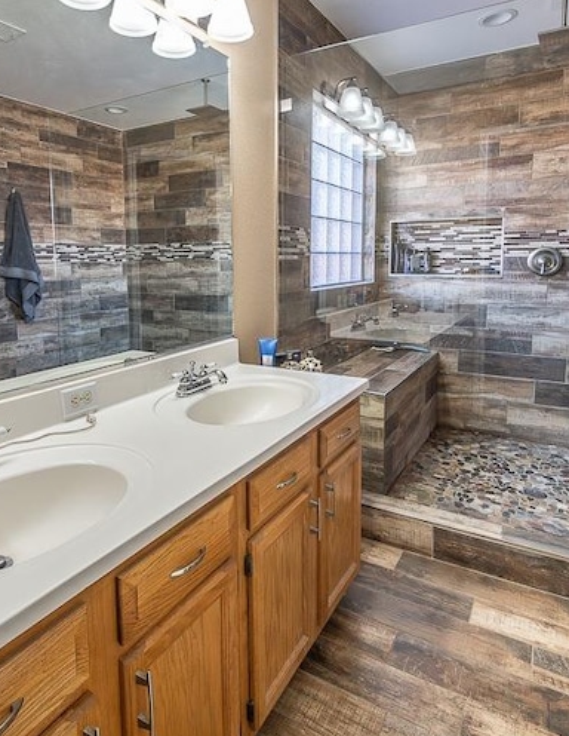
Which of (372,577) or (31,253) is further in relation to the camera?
(372,577)

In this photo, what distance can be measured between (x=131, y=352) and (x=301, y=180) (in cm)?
144

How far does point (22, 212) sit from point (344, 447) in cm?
117

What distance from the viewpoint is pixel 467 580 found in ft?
7.02

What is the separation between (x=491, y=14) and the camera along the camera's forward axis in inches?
98.8

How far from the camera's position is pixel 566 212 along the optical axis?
3.03 m

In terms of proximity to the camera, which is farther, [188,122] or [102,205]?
[188,122]

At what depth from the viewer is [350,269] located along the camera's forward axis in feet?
10.5

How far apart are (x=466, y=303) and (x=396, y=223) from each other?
68 centimetres

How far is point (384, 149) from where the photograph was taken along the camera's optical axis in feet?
10.6

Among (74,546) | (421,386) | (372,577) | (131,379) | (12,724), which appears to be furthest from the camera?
(421,386)

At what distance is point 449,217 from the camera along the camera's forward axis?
129 inches

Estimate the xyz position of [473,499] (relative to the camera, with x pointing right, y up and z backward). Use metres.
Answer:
(0.88, -0.61, -2.52)

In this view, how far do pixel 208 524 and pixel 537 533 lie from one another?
169 cm

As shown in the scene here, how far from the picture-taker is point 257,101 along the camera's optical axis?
7.10 ft

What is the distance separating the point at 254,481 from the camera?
1212 millimetres

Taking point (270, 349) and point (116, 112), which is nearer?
point (116, 112)

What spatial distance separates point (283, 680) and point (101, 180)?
1.47 meters

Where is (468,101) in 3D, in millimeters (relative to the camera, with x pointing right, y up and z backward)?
(1103, 1609, -3064)

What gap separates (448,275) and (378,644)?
229cm

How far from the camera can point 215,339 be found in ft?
6.63

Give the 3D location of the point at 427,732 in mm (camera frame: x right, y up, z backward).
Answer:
(385, -983, -1493)

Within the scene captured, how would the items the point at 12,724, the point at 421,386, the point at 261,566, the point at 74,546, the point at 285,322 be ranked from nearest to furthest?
the point at 12,724 → the point at 74,546 → the point at 261,566 → the point at 285,322 → the point at 421,386
